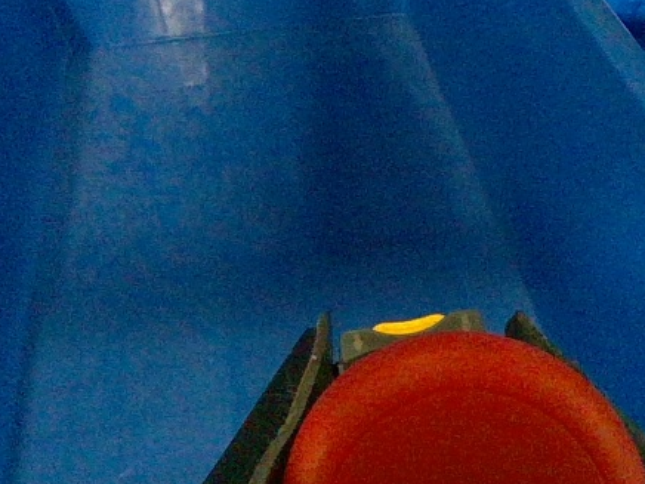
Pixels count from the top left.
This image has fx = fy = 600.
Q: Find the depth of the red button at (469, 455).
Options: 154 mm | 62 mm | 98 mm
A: 62 mm
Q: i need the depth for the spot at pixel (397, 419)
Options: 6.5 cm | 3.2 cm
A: 6.5 cm
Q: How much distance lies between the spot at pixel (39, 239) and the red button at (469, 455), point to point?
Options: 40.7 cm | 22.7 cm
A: 40.7 cm
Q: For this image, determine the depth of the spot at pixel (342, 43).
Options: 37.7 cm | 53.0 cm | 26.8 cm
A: 53.0 cm
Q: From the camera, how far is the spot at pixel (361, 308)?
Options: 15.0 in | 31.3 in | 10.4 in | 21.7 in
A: 15.0 in
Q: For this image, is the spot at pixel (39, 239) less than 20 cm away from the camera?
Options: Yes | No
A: No
